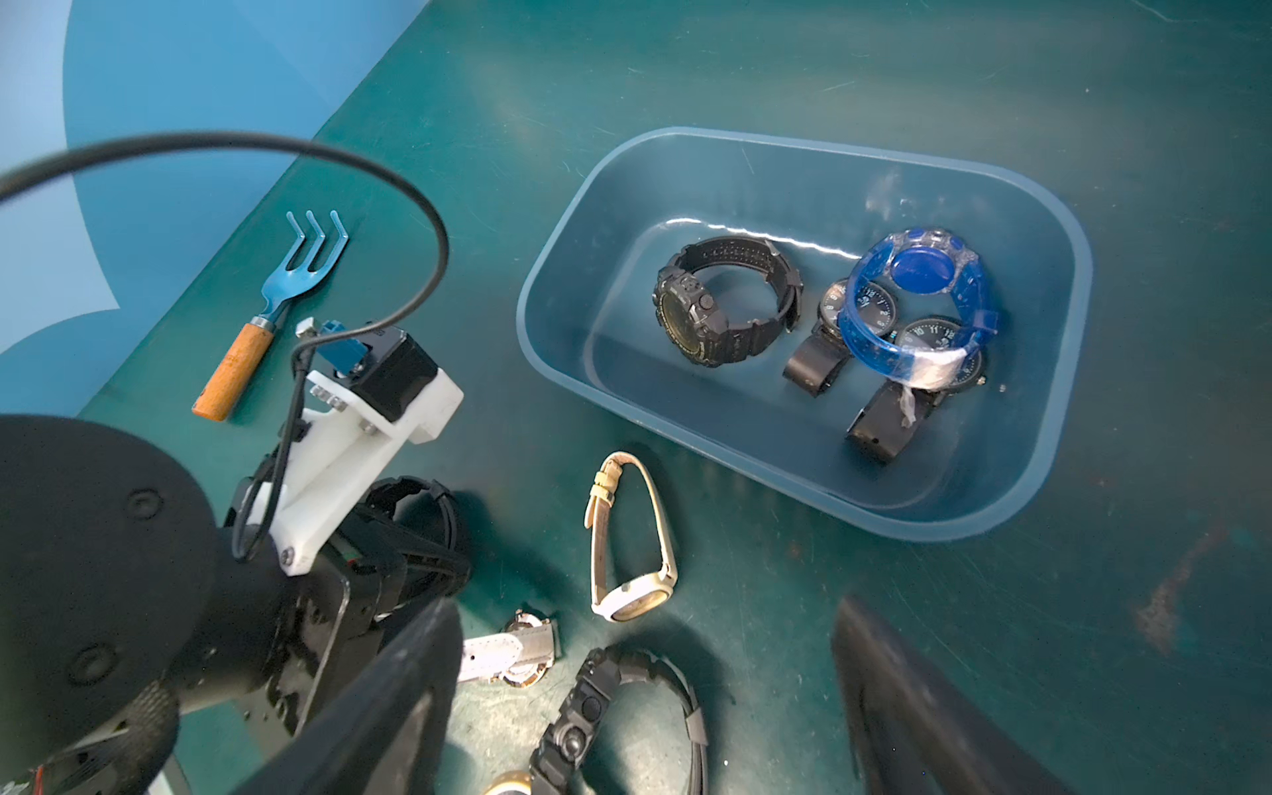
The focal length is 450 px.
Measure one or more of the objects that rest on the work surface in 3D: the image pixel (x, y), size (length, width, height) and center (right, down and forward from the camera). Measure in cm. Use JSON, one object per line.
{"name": "beige strap watch", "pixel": [637, 597], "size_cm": [8.0, 4.6, 3.3], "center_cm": [-0.4, 6.4, 24.0]}

